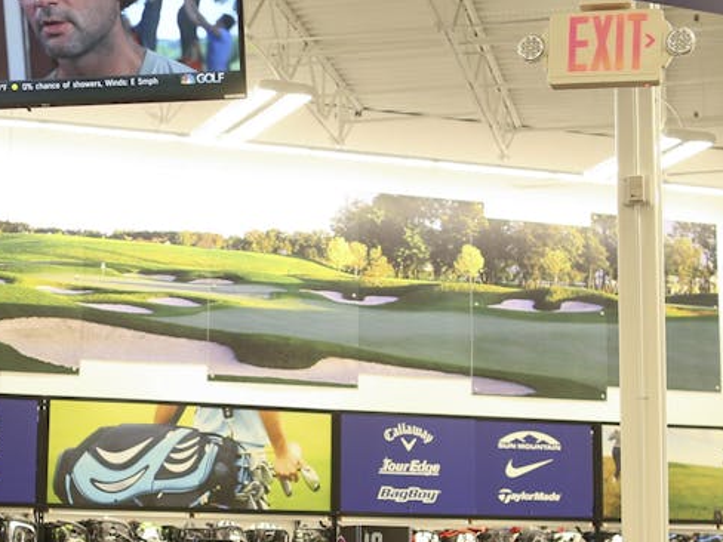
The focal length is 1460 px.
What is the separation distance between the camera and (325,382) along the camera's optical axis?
43.0 ft

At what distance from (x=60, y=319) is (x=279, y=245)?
6.92ft

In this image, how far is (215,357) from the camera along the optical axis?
12.8 meters

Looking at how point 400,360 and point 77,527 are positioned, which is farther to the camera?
point 400,360

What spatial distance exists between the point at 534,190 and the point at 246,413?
12.4ft

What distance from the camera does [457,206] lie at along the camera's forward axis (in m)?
14.0

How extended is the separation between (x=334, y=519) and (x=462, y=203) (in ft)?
11.1

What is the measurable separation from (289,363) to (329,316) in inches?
23.4

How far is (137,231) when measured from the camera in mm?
12857

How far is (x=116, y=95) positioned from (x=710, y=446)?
10009 mm

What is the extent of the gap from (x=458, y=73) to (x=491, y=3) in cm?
147

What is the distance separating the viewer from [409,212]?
13.8 m

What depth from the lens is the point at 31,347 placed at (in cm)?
1231

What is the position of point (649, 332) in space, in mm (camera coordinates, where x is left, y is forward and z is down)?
(-1033, 5285, 224)

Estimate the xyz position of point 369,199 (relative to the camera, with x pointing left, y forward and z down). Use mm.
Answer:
(-72, 13670, -654)

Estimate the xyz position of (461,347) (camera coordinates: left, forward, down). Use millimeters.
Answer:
(-926, 13607, 714)

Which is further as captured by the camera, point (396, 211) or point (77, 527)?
point (396, 211)

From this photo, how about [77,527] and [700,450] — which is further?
[700,450]

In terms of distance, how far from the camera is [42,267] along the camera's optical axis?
1249cm

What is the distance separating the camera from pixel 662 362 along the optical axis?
527 cm

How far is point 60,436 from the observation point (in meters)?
11.8
